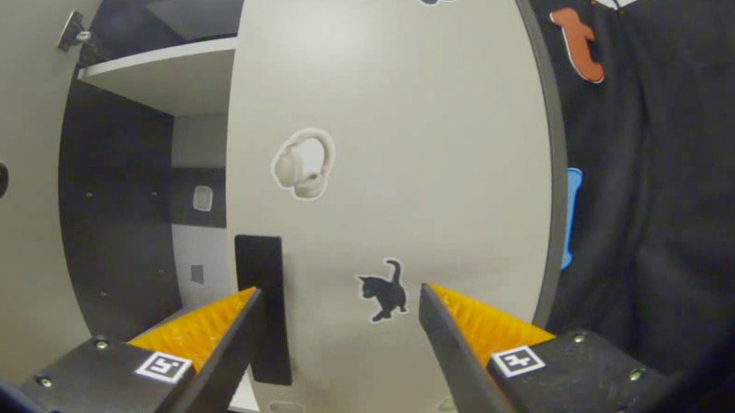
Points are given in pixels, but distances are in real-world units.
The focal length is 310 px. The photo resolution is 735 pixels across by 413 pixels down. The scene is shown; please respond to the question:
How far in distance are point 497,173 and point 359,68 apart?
13.2 centimetres

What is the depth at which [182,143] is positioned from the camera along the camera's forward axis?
44.5 cm

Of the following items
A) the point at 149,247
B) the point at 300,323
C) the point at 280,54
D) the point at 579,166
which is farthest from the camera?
the point at 579,166

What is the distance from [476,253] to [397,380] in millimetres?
140

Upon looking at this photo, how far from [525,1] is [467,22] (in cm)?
8.8

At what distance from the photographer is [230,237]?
0.605 feet

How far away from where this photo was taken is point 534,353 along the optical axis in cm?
8.0

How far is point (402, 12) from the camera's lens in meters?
0.18

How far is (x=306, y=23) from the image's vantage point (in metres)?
0.18

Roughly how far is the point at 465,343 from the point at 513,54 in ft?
0.78

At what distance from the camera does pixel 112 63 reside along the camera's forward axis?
0.20 m

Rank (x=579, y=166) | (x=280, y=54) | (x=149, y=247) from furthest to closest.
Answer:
(x=579, y=166), (x=149, y=247), (x=280, y=54)

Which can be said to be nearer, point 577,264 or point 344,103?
point 344,103

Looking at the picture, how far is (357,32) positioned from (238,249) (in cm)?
19.3

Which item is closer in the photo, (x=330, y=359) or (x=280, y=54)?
(x=280, y=54)

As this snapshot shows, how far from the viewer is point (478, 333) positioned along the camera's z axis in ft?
0.35

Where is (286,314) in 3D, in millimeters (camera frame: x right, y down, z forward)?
(-55, 90, 197)

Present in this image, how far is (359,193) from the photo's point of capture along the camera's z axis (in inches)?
7.64

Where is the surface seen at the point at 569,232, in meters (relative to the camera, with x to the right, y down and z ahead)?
(0.496, 0.092, 0.614)

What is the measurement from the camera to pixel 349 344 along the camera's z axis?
0.21m

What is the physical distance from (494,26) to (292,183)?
0.22 m

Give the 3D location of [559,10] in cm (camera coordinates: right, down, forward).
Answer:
(58.5, -59.3, 54.9)
